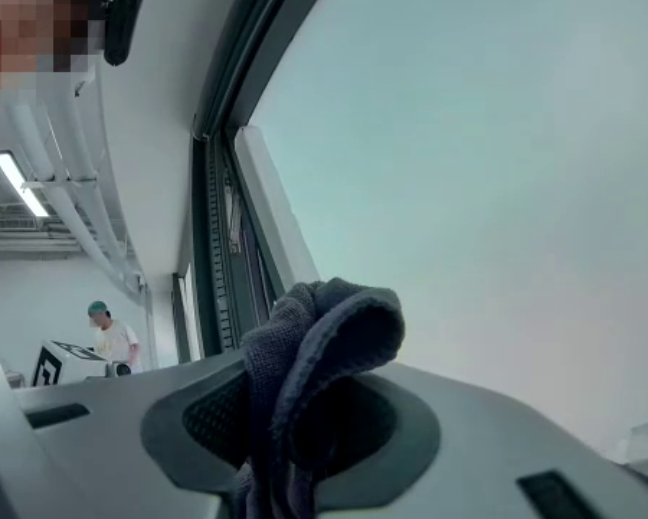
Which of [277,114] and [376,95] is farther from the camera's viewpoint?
[277,114]

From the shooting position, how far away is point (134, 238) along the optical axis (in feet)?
3.123

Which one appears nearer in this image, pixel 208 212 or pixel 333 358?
pixel 333 358

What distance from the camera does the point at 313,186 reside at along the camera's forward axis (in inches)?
13.69

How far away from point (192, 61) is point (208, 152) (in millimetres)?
220

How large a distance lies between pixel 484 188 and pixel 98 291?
4056mm

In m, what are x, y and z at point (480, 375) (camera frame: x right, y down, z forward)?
(0.176, 0.130, 0.206)

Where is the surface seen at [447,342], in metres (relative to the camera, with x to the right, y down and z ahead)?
(0.143, 0.096, 0.233)

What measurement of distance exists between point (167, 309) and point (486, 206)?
2971mm

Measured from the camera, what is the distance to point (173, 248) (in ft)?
4.004

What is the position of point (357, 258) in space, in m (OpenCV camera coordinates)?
(0.049, -0.001, 0.312)

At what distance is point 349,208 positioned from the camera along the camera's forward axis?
0.999 ft

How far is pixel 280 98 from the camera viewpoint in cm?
35.5

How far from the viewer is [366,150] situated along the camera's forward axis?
10.30 inches

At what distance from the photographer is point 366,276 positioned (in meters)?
0.305

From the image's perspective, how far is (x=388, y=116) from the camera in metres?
0.228

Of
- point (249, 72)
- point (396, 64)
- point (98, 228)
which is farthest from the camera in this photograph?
point (98, 228)

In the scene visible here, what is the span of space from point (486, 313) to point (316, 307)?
199 mm

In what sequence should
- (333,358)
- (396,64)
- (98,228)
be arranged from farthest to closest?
(98,228) → (396,64) → (333,358)

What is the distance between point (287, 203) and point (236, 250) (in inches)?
5.25

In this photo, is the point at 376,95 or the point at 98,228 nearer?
the point at 376,95

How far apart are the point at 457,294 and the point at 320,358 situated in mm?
202

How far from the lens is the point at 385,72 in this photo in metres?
0.211
